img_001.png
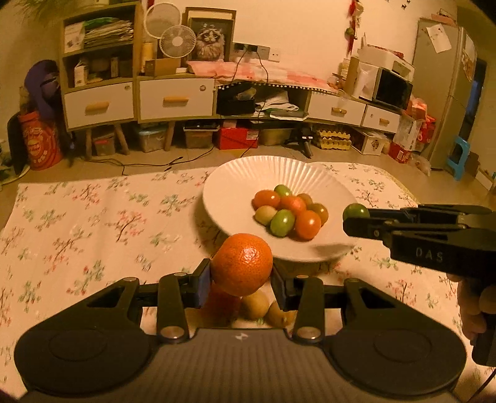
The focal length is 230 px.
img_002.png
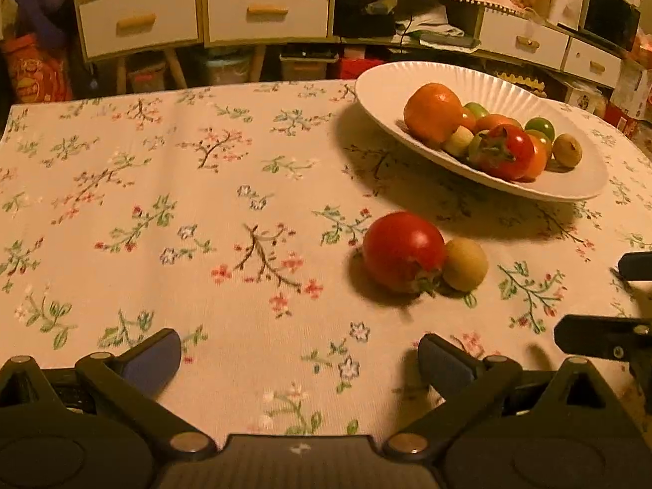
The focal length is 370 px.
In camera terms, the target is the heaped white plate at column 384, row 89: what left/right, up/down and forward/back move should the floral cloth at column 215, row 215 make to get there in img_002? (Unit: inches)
right: 4.6 inches / up: 4.4 inches / forward: 2.7 inches
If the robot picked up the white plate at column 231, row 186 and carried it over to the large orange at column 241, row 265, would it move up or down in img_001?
down
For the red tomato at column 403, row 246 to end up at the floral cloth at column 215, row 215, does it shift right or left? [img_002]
left
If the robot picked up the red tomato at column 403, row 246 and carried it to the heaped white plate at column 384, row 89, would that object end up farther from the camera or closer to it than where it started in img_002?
farther
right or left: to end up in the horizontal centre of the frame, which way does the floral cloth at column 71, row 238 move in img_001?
right
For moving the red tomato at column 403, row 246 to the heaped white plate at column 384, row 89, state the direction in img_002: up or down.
up
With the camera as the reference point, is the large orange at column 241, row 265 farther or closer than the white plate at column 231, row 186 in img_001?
closer
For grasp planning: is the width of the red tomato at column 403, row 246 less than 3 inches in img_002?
yep
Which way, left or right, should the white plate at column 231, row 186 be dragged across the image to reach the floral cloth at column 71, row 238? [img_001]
left
